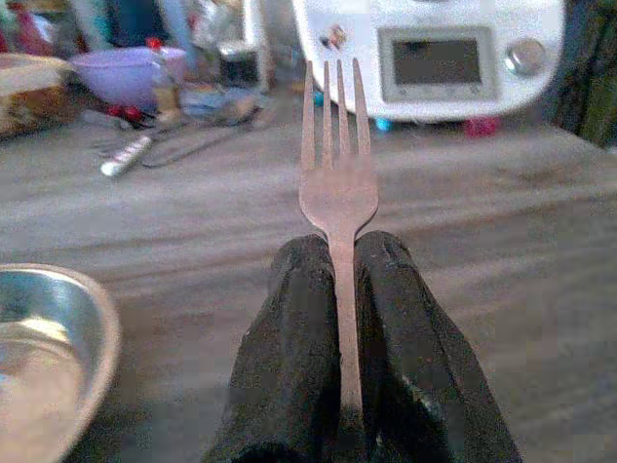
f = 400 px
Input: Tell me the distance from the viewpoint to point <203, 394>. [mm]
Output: 158 mm
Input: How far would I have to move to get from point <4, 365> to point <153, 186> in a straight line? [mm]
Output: 181 mm
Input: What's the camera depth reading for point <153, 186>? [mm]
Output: 318 mm
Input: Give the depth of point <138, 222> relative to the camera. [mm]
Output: 270 mm
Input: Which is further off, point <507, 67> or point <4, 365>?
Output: Point <507, 67>
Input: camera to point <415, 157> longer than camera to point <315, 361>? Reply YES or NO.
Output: YES
